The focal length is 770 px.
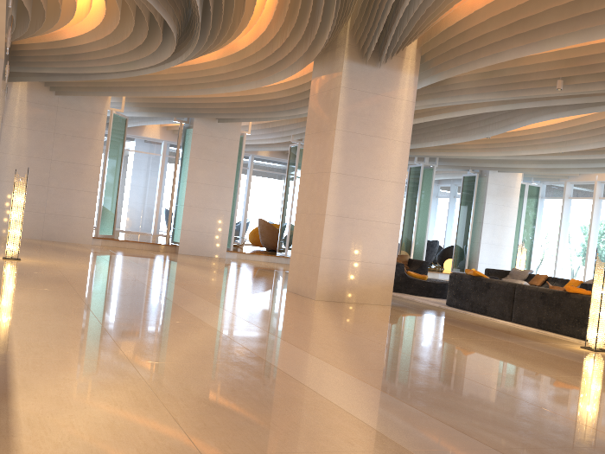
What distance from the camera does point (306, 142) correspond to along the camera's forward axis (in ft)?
40.2

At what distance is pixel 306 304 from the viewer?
10.3 metres

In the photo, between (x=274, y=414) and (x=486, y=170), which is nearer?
(x=274, y=414)

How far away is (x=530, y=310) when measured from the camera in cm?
1052

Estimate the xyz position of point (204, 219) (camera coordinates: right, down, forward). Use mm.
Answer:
(-2534, -198, 20326)

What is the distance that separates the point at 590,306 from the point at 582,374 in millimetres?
2994

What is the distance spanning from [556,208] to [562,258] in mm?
1689

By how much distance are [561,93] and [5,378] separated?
31.1 feet

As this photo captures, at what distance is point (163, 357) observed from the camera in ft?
17.8

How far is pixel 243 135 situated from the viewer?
21.0 metres

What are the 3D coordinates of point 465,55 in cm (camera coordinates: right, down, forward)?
(229, -240, 1064)

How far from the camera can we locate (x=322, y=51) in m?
11.9

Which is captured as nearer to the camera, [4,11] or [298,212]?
[4,11]

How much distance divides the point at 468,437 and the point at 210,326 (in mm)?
3664

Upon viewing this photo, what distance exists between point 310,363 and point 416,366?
3.12ft

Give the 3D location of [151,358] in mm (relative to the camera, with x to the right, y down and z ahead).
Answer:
(-1022, 898, 5337)

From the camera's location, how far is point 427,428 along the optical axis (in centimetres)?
411

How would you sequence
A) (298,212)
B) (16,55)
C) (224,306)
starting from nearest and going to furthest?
(224,306) < (298,212) < (16,55)

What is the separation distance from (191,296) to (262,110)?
8.90 m

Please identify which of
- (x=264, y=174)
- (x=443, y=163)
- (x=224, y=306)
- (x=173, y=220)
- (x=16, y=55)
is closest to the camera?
(x=224, y=306)

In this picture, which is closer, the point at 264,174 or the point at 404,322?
the point at 404,322

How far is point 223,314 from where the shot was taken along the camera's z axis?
27.1 feet

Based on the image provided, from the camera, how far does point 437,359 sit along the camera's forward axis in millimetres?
6669
